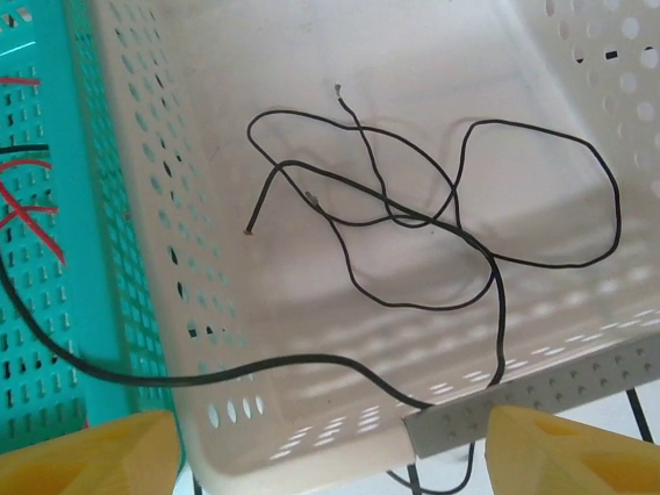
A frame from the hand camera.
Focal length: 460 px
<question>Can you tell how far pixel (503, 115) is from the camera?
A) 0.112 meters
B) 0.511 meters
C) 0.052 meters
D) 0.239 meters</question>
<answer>D</answer>
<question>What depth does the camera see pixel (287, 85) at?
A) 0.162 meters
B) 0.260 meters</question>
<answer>B</answer>
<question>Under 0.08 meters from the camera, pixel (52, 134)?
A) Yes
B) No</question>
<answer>B</answer>
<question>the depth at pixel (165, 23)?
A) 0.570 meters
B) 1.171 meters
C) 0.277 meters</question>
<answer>C</answer>
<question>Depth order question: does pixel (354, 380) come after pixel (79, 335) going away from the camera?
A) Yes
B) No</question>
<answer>A</answer>
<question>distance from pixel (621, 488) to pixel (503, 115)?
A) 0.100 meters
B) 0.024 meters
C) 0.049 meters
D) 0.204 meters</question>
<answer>D</answer>
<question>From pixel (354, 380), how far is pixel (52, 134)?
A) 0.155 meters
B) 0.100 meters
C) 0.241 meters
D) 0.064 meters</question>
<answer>A</answer>
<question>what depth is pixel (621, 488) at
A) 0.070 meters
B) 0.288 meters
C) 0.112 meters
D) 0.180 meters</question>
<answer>A</answer>
